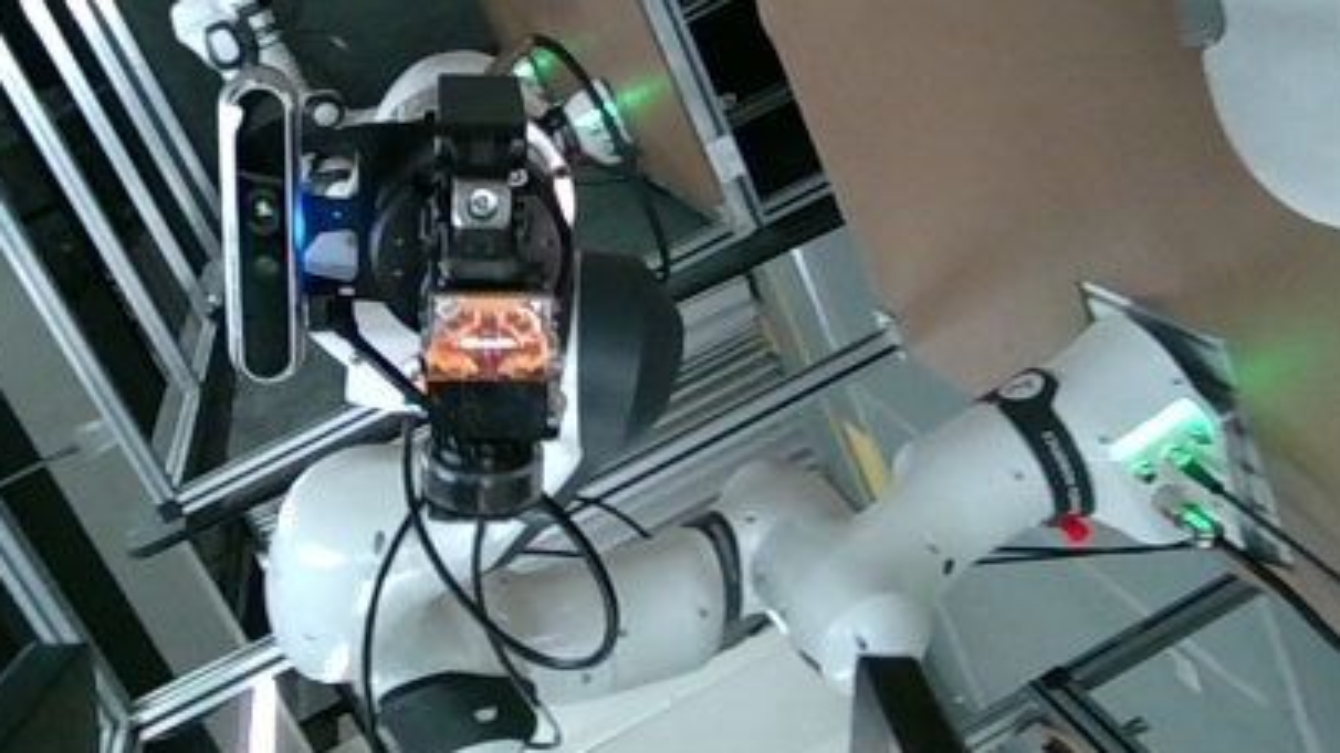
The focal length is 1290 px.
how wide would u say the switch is 1.2 in.
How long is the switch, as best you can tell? 2.0 in.
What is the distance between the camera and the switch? 18.6 in.
